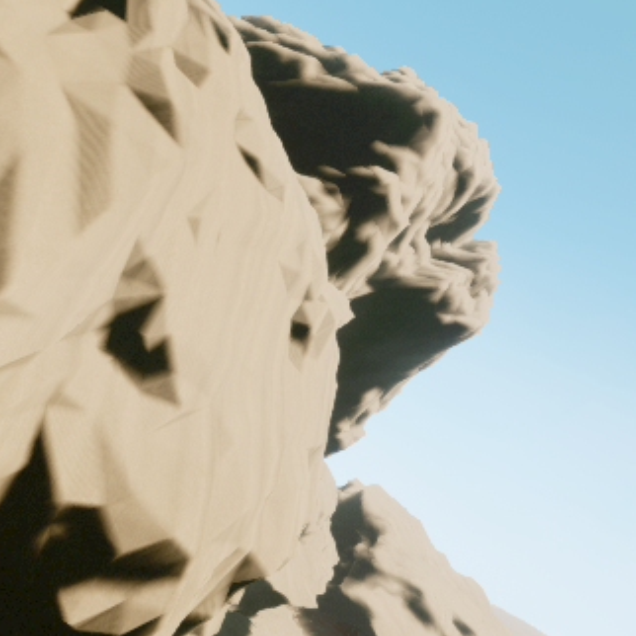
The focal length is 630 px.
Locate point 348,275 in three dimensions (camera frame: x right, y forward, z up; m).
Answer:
(1.62, 32.55, 2.41)

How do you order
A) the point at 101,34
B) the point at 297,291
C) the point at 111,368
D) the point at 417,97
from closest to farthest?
the point at 111,368 → the point at 101,34 → the point at 297,291 → the point at 417,97

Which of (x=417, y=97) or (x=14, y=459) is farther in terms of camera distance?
(x=417, y=97)

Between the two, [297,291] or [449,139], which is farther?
[449,139]

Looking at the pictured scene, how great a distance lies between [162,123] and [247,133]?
281 centimetres

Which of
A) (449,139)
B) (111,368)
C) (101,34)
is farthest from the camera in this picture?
(449,139)

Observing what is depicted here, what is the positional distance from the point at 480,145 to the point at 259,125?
106 ft

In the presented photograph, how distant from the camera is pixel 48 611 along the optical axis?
8.79 metres

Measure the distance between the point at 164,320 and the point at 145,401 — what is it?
1269 millimetres

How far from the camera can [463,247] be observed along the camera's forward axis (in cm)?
4745

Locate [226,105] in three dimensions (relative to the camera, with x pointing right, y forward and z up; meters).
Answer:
(-1.72, 11.47, 4.06)

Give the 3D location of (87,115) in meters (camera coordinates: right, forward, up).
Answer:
(-3.16, 8.38, 2.83)

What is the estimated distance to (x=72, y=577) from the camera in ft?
29.1

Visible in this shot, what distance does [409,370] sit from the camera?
156 ft

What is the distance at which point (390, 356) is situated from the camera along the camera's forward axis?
142ft

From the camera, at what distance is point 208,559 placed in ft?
34.5

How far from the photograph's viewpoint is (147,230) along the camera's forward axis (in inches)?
346

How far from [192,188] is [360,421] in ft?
135

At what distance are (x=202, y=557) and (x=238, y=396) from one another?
2752mm

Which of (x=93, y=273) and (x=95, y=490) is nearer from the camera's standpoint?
(x=93, y=273)

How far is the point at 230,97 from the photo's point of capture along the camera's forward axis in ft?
38.3

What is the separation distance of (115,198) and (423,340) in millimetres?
36162

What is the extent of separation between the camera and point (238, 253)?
11708 mm
